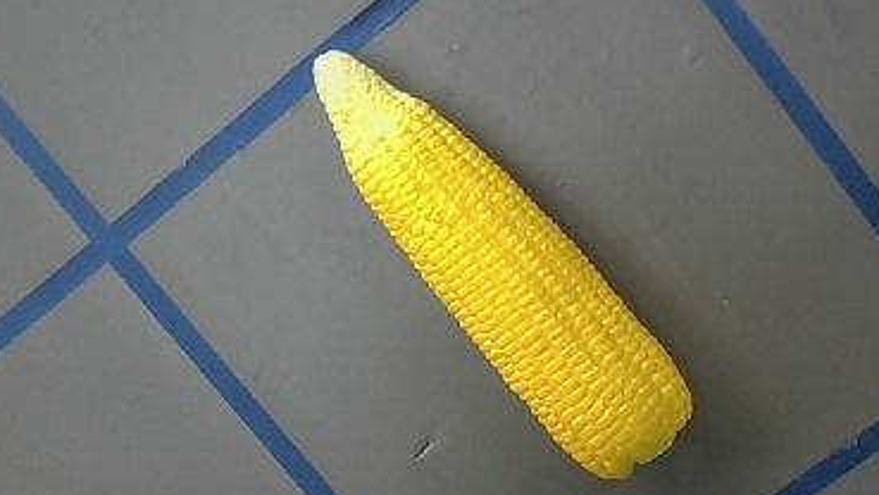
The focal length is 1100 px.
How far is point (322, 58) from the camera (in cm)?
38.8
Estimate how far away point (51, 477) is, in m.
0.445
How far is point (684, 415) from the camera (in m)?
0.390
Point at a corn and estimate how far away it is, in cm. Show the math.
Location: (525, 293)
Opposite edges: (320, 55), (658, 452)
Size in pixels = √((658 - 320)² + (452 - 55)²) = 521 px
Actual size ≈ 18.3 cm
Depth = focal length × actual size / size in pixels = 1100 × 18.3 / 521 = 38.6 cm
